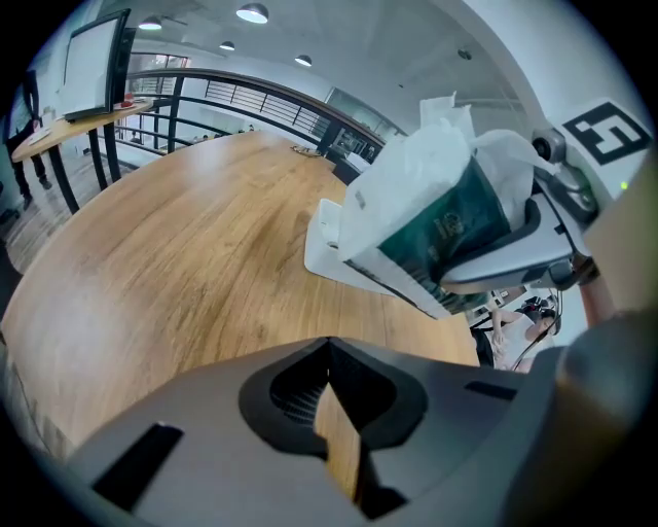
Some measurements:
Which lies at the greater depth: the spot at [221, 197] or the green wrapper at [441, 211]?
The spot at [221, 197] is further.

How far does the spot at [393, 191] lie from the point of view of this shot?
Maybe 3 inches.

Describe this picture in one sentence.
A fisheye view over a gripper's jaws shows a curved wooden table in a bright indoor space with railings, while another gripper on the right holds a white and dark green package of tissues.

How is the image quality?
The scene is brightly lit but a little soft, with strong fisheye distortion and dark corners.

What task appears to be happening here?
A gripper seems to be handling a pack of tissues above a wooden table.

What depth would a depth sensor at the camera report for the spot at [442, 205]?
About 3 inches from the camera.

